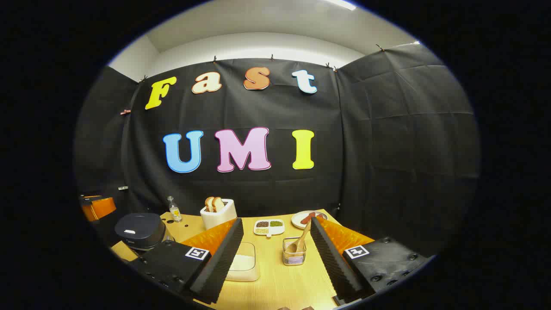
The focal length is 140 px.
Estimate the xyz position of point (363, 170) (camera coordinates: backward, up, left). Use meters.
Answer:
(-0.866, -0.101, -0.640)

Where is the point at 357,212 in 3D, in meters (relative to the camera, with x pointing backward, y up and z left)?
(-0.859, -0.472, -0.629)

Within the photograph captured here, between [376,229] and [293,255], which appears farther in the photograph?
[376,229]

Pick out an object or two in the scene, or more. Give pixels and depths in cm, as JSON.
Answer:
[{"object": "chopstick holder", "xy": [294, 254], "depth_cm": 32.8}]

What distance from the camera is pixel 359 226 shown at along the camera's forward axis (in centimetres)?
81.0

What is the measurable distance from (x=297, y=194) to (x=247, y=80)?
1044 mm

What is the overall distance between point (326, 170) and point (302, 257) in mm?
793

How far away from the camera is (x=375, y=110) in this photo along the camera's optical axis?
75.7 centimetres

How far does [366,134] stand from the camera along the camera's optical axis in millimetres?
845

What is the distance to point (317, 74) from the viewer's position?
1024 millimetres

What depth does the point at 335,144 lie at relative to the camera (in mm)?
1031

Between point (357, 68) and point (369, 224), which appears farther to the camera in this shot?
point (357, 68)

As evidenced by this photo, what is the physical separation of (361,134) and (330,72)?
810mm

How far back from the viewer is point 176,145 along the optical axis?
0.768 m

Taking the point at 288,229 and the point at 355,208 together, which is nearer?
the point at 288,229

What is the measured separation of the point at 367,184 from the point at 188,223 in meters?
1.232

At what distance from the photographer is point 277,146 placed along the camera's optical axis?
0.934 m

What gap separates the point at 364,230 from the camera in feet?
2.467
